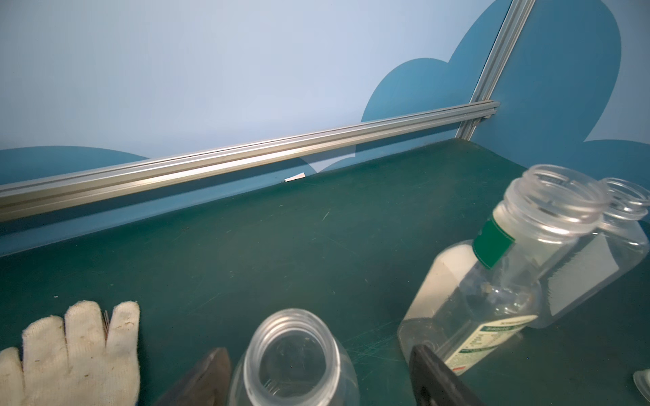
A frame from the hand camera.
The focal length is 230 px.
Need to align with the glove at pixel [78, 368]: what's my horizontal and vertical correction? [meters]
Approximately 0.221 m to the left and 0.116 m down.
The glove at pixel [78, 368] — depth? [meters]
The depth is 0.206 m.
